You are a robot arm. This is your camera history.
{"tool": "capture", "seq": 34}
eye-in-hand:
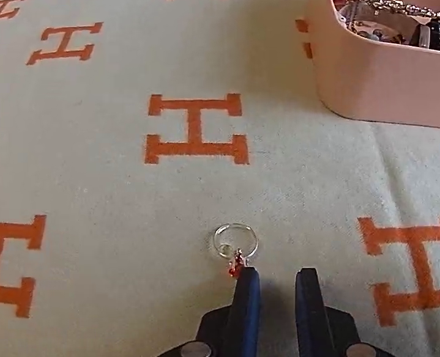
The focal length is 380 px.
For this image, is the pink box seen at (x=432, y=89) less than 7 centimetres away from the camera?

No

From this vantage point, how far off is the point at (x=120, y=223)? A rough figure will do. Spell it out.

Fifteen centimetres

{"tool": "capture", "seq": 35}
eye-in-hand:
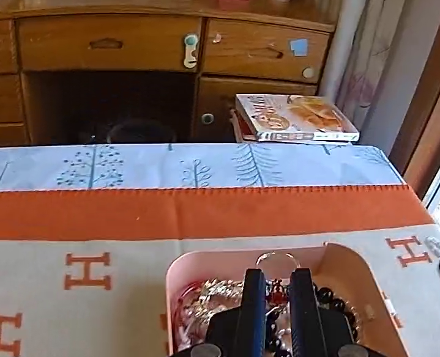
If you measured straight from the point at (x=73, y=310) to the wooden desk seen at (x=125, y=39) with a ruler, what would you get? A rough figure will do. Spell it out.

Seventy-six centimetres

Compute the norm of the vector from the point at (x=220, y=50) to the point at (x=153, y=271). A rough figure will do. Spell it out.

Seventy-three centimetres

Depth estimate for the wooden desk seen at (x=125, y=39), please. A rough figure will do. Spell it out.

Eighty-eight centimetres

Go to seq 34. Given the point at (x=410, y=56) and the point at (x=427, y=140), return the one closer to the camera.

The point at (x=410, y=56)

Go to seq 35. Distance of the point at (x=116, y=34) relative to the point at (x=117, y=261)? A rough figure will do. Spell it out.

Seventy-one centimetres

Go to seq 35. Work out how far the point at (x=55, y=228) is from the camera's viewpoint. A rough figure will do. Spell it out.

Thirty-six centimetres

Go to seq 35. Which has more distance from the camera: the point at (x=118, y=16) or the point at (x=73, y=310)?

The point at (x=118, y=16)

